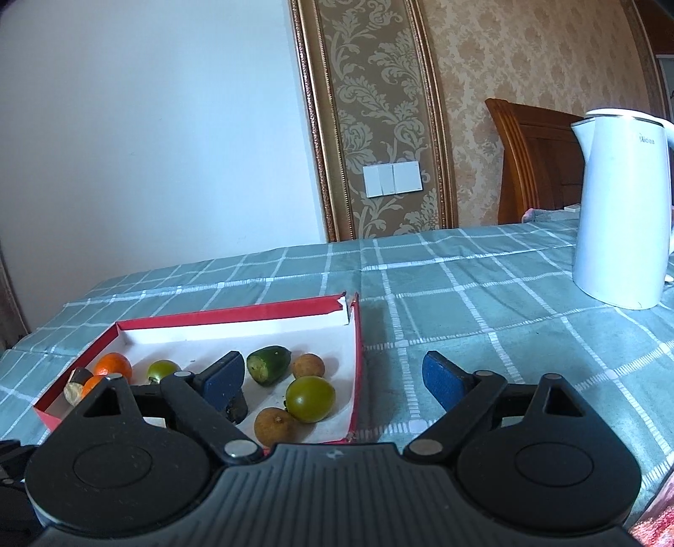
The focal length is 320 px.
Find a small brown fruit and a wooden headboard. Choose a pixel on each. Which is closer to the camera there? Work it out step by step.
Small brown fruit: at (307, 365), depth ≈ 24.4 cm
Wooden headboard: at (544, 164), depth ≈ 87.8 cm
Compare the depths: 24.4 < 87.8
Closer to the camera: small brown fruit
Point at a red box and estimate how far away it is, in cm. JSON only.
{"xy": [319, 325], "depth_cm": 33.2}
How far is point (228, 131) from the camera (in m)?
0.79
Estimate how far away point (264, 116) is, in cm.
80.2
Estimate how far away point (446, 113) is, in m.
0.86
